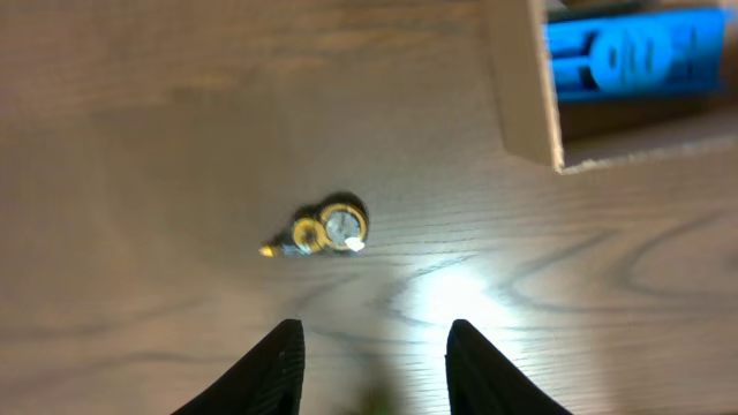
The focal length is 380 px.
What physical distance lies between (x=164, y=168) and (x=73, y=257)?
0.434 feet

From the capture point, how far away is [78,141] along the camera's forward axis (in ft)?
1.06

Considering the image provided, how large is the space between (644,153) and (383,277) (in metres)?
0.21

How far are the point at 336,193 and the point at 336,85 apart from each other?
8.7 cm

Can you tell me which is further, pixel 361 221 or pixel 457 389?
pixel 361 221

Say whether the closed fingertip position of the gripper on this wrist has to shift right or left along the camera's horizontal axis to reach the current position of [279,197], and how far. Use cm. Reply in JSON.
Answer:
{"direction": "left", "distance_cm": 7.8}

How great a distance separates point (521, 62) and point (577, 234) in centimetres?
16.2

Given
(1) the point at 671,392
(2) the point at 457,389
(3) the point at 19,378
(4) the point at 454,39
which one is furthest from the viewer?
(3) the point at 19,378

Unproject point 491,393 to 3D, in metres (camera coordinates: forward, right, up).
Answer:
(0.061, 0.020, -0.030)

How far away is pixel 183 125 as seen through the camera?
0.31 metres

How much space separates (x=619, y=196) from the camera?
11.92 inches

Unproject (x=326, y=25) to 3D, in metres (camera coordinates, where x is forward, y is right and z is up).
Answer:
(0.288, -0.035, 0.141)

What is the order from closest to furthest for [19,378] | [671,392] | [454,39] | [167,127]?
[454,39] → [167,127] → [671,392] → [19,378]

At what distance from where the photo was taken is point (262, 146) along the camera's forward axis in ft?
1.03

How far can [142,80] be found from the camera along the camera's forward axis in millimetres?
307

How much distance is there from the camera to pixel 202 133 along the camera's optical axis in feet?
1.03

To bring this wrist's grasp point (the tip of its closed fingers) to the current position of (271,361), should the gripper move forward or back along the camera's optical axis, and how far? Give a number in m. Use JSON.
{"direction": "back", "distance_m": 0.024}

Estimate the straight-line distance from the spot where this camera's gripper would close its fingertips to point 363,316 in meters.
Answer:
0.26

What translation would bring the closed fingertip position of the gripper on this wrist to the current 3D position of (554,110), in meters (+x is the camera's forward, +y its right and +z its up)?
(0.101, 0.097, 0.085)

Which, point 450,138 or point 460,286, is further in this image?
point 460,286

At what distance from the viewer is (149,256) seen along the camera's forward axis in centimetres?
34.3

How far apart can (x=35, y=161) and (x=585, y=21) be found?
45.9cm

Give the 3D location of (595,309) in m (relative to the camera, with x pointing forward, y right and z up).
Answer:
(0.326, 0.196, -0.089)

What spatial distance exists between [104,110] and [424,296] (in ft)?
1.05

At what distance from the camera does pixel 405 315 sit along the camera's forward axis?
0.34 meters

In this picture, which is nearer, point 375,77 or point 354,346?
point 375,77

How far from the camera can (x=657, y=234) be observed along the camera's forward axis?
308 mm
